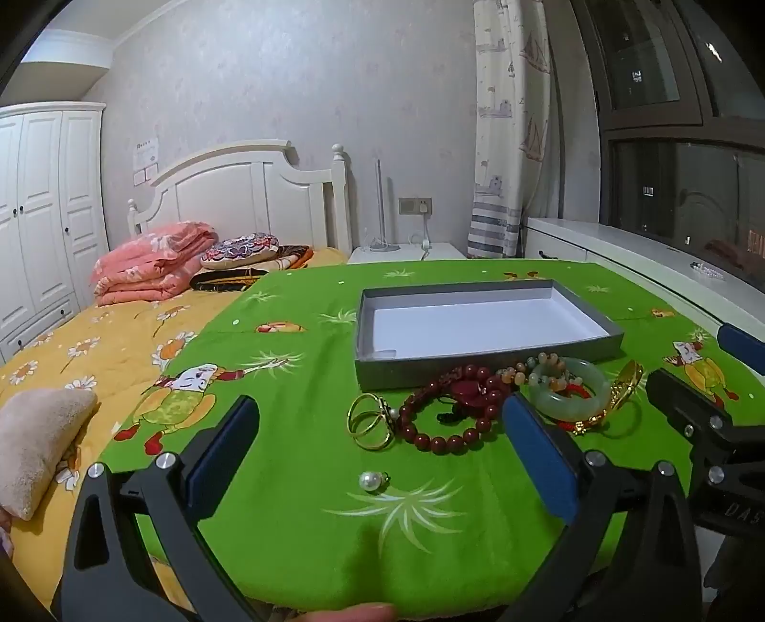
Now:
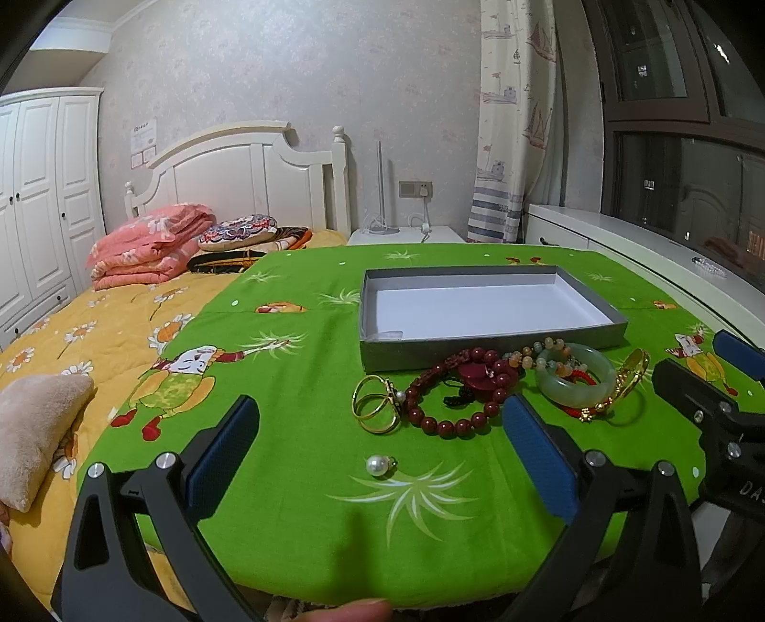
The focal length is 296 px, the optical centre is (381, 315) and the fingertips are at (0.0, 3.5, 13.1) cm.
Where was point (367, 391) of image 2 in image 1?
[362, 409]
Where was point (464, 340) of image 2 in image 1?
[457, 358]
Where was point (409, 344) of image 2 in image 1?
[403, 362]
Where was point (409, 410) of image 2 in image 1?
[403, 427]
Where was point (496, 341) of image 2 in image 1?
[489, 358]
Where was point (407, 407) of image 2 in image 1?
[400, 424]
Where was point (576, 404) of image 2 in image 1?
[570, 418]
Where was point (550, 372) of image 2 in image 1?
[542, 387]
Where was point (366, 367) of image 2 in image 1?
[362, 385]
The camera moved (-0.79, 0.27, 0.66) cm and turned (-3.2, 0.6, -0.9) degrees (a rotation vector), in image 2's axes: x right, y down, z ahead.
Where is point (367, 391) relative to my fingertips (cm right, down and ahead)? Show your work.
Match in image 1: (362, 409)
Lens distortion: small
Without the rotation = (362, 409) rotated by (3.2, -0.6, 0.9) degrees = (358, 391)
Disparity in x = 358 - 367 = -9 px, too small to triangulate
Estimated depth ~ 23.3 cm
Right of the camera ~ -1.1 cm
Down from the camera ~ 6.2 cm
From the fingertips = (right, down, depth) - fingertips = (-1.1, 6.2, 23.3) - (0.0, 3.5, 13.1) = (-1.1, 2.7, 10.2) cm
Between the fingers? no
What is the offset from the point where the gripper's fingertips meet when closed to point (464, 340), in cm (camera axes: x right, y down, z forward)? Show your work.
Match in image 1: (457, 358)
Lens distortion: too large to triangulate
Estimated depth ~ 23.5 cm
Right of the camera ~ 6.8 cm
Down from the camera ~ 2.1 cm
From the fingertips = (right, down, depth) - fingertips = (6.8, 2.1, 23.5) - (0.0, 3.5, 13.1) = (6.8, -1.4, 10.4) cm
Between the fingers? no
